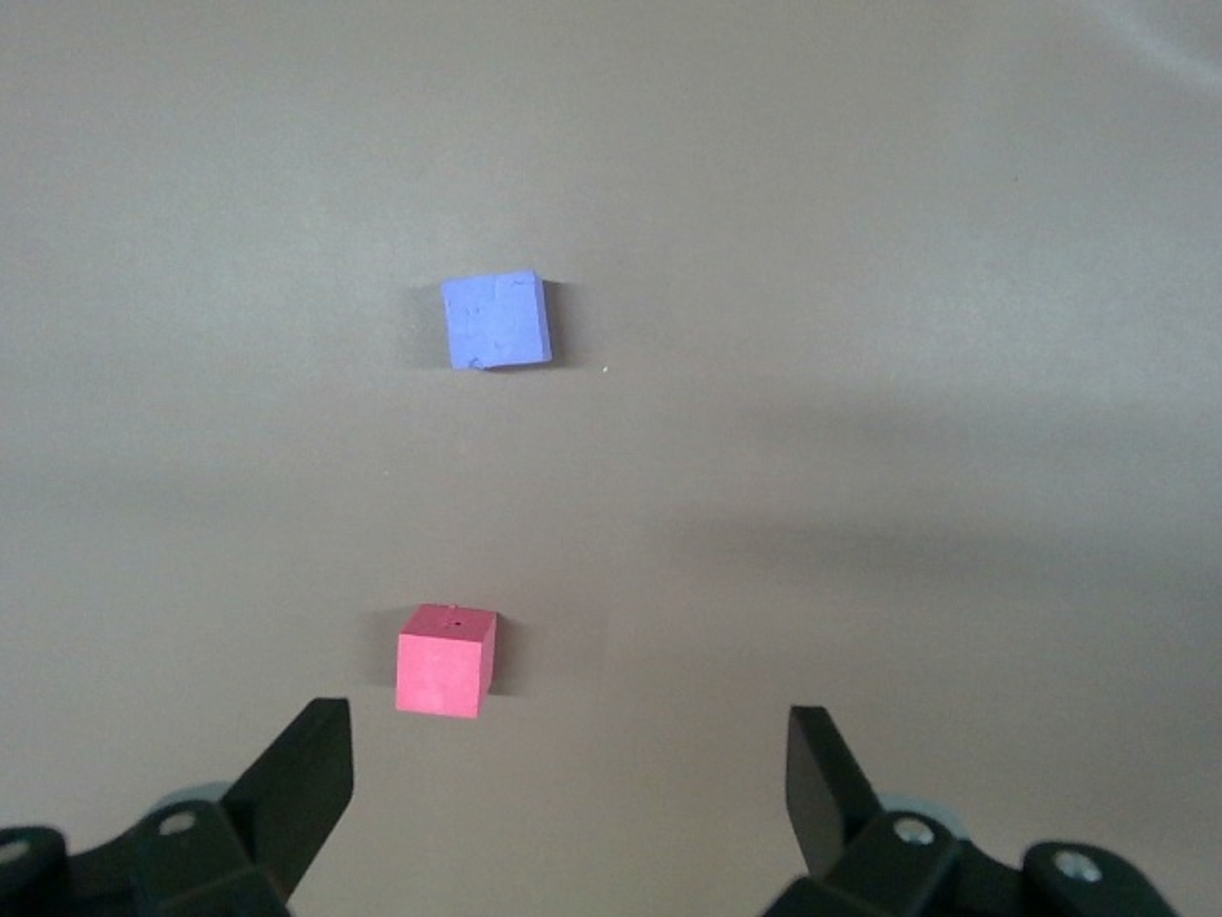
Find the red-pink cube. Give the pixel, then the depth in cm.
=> (445, 661), 53 centimetres
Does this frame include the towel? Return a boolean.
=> False
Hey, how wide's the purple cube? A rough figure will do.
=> Roughly 7 centimetres
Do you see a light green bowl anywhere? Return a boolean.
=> False
